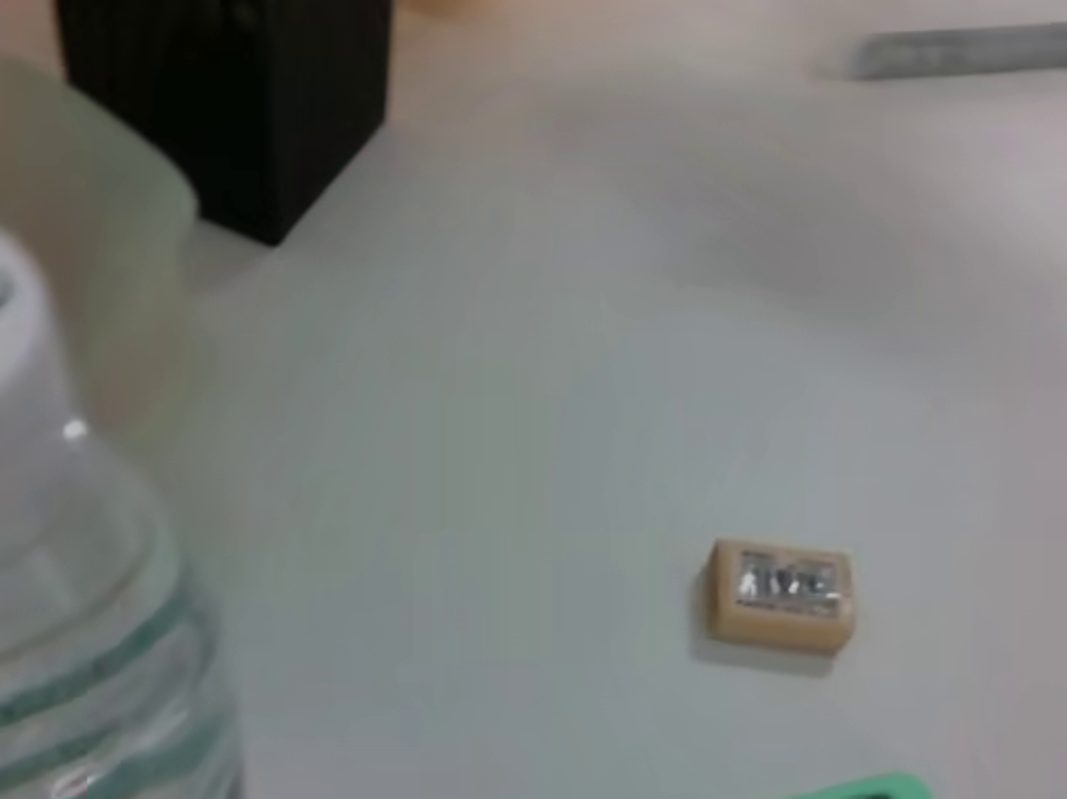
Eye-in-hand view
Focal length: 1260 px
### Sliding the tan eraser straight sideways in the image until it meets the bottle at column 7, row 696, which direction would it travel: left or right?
left

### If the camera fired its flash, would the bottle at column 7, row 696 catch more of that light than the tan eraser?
yes

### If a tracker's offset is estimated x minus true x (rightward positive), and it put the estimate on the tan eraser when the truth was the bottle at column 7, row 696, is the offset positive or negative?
positive

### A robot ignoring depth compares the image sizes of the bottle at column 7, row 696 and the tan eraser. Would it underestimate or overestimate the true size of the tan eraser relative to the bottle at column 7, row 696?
underestimate

